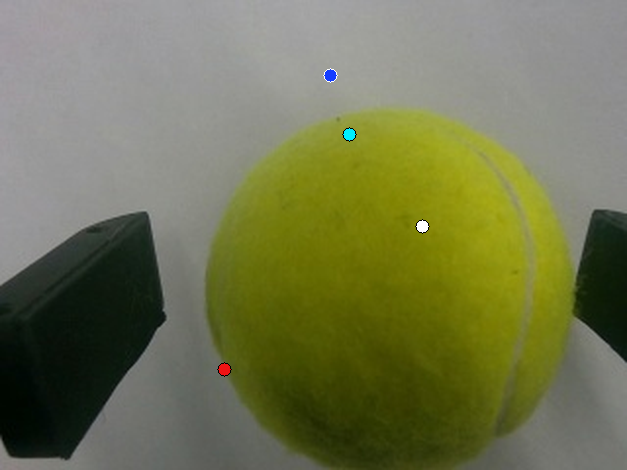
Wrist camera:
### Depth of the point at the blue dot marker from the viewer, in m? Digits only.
0.117

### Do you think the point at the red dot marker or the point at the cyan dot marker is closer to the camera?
point at the cyan dot marker

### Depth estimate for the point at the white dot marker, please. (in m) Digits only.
0.073

